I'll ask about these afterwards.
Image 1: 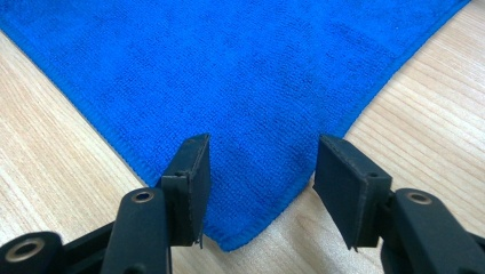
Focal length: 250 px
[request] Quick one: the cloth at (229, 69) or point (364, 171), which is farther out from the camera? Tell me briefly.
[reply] The cloth at (229, 69) is further away.
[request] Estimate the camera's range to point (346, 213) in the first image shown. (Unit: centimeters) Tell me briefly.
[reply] 7.5 centimetres from the camera.
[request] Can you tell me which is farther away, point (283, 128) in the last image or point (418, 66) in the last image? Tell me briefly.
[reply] Point (418, 66) in the last image.
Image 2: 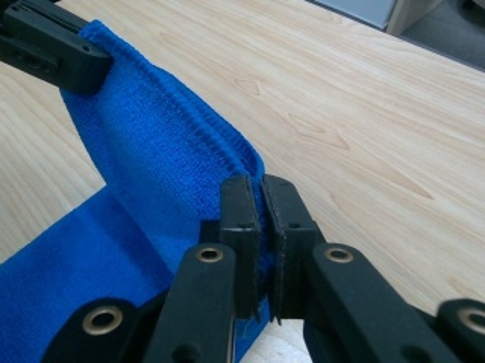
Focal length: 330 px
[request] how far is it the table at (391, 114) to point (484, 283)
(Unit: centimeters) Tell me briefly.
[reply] About 15.7 centimetres apart.
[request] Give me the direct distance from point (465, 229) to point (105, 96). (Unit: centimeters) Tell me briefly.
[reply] It's about 24.7 centimetres.
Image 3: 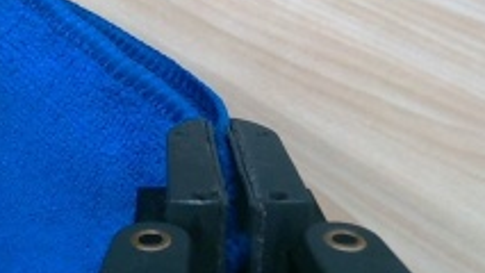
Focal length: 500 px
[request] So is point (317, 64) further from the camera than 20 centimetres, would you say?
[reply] Yes.
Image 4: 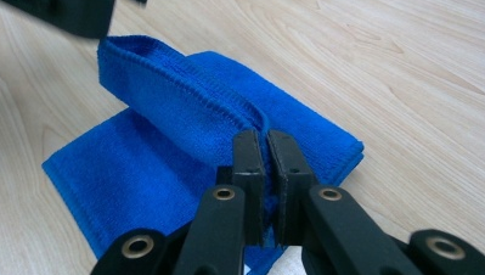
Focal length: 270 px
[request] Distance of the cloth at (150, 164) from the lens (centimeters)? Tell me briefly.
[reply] I'd estimate 16.9 centimetres.
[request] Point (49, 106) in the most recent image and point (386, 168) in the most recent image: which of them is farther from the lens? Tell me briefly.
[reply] Probably point (49, 106) in the most recent image.
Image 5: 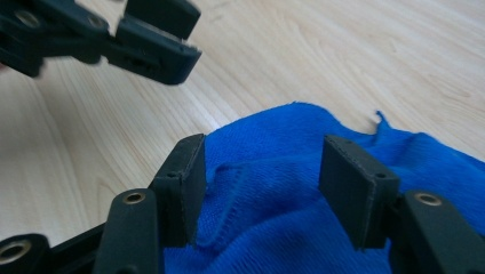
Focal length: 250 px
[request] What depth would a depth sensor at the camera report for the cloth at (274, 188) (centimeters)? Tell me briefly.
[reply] Close to 13.6 centimetres.
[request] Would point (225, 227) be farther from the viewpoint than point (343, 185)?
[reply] Yes.
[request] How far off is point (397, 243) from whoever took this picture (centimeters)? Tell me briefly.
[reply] Estimated at 6.6 centimetres.
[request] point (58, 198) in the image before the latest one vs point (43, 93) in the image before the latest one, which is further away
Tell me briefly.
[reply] Point (43, 93) in the image before the latest one is farther.
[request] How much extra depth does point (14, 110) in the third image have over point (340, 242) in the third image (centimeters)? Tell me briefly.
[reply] Point (14, 110) in the third image sits 4.0 centimetres further back.
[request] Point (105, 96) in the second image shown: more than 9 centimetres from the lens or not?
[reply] Yes.
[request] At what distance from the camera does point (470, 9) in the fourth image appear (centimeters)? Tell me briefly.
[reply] The camera is 28.5 centimetres from point (470, 9) in the fourth image.
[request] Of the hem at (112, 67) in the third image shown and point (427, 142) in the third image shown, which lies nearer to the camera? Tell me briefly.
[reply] The hem at (112, 67) in the third image shown is in front.
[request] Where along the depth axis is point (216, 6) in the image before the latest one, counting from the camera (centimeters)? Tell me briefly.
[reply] I'd say 29.2 centimetres.
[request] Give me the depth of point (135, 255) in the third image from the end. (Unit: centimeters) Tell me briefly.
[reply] About 6.4 centimetres.
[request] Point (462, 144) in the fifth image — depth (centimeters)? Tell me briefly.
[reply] Estimated at 18.9 centimetres.
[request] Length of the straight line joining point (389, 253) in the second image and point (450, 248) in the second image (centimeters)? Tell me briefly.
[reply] About 4.2 centimetres, straight-line.
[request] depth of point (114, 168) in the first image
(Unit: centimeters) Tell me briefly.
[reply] It's about 11.9 centimetres away.
